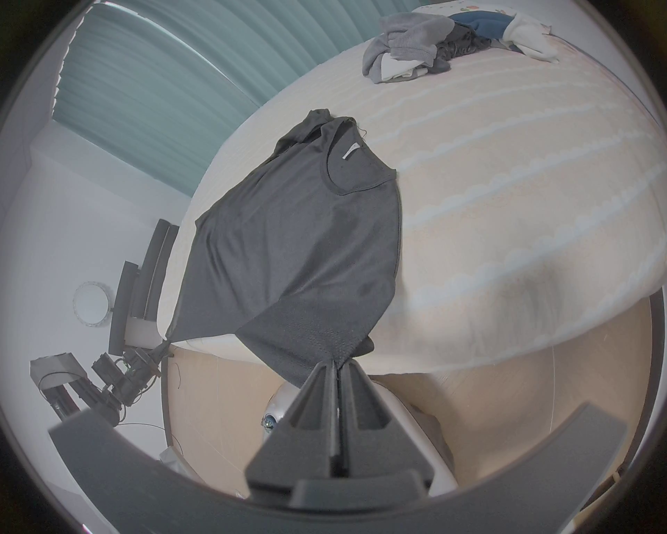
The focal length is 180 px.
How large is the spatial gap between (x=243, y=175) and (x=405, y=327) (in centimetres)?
57.1

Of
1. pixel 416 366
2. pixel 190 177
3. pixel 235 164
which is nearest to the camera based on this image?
pixel 416 366

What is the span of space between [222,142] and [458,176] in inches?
83.58

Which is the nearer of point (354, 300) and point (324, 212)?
point (354, 300)

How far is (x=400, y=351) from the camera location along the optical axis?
146 mm

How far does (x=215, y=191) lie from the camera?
2.011 feet

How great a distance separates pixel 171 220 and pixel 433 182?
2763 mm

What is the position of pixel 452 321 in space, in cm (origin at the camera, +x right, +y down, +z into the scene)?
(9.7, 4.4, 12.7)

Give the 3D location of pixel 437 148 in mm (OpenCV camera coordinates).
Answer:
(126, -142, 174)

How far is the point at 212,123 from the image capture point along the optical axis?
120.6 centimetres

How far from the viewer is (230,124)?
126.3cm

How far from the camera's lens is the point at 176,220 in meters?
1.841

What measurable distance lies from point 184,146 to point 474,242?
243.4cm

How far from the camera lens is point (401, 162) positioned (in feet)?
0.641

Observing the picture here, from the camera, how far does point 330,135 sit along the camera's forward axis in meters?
0.275

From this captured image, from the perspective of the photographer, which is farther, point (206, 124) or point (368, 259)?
point (206, 124)

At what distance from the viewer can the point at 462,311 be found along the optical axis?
124 mm

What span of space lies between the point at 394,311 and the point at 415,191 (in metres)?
0.127

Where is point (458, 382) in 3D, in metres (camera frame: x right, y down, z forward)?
(0.326, 0.301, 0.360)

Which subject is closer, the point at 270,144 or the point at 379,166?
the point at 379,166

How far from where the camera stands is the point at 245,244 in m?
0.300

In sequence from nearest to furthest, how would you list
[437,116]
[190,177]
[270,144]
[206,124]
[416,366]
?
[416,366] < [437,116] < [270,144] < [206,124] < [190,177]

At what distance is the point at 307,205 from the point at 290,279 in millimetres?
110
